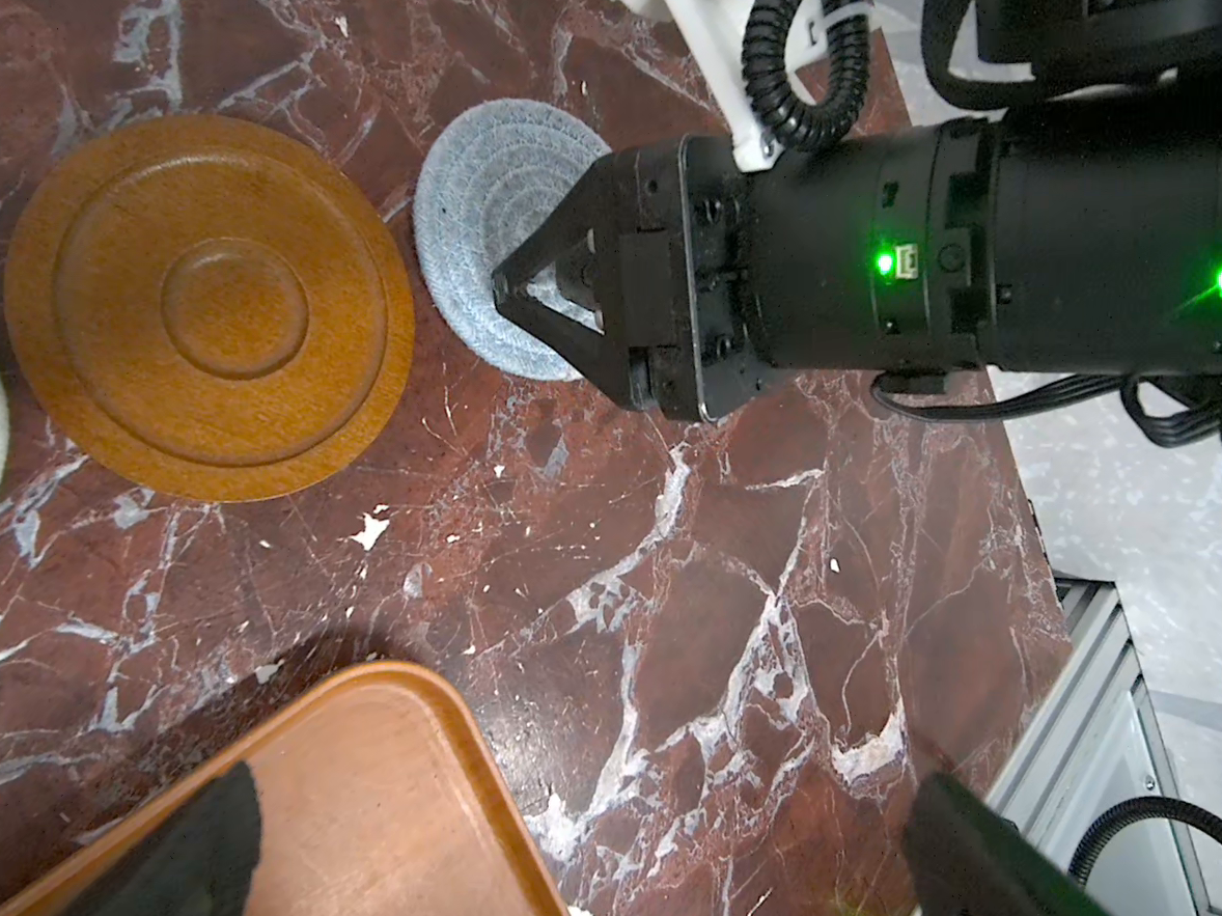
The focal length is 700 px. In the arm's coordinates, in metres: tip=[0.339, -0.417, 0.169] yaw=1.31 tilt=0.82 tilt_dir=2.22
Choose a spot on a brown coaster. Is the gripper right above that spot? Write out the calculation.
Brown coaster: at (206, 287)
Where the gripper would land: (305, 657)
Gap right in the picture ≈ -0.036 m
Gap up in the picture ≈ 0.105 m
Picture right, in the arm's axes = (cos(yaw), sin(yaw)) = (cos(1.31), sin(1.31)) = (0.258, 0.966)
Picture up, in the arm's axes = (-sin(yaw), cos(yaw)) = (-0.966, 0.258)
Move = gap right × picture right + gap up × picture up = -0.036 × (0.258, 0.966) + 0.105 × (-0.966, 0.258) = (-0.111, -0.008) m
Target = tip + move = (0.339, -0.417) + (-0.111, -0.008) = (0.228, -0.425) m
Distance to move = √((-0.111)² + (-0.008)²) = 0.111 m
Lined up (within 0.02 m)? 0.111 ≥ 0.02, so no
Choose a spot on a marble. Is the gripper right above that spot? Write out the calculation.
Marble: at (740, 620)
Where the gripper would land: (305, 657)
Gap right in the picture ≈ 0.192 m
Gap up in the picture ≈ -0.002 m
Picture right, in the arm's axes = (cos(yaw), sin(yaw)) = (cos(1.31), sin(1.31)) = (0.258, 0.966)
Picture up, in the arm's axes = (-sin(yaw), cos(yaw)) = (-0.966, 0.258)
Move = gap right × picture right + gap up × picture up = 0.192 × (0.258, 0.966) + (-0.002) × (-0.966, 0.258) = (0.051, 0.185) m
Target = tip + move = (0.339, -0.417) + (0.051, 0.185) = (0.390, -0.232) m
Distance to move = √(0.051² + 0.185²) = 0.192 m
Lined up (within 0.02 m)? 0.192 ≥ 0.02, so no
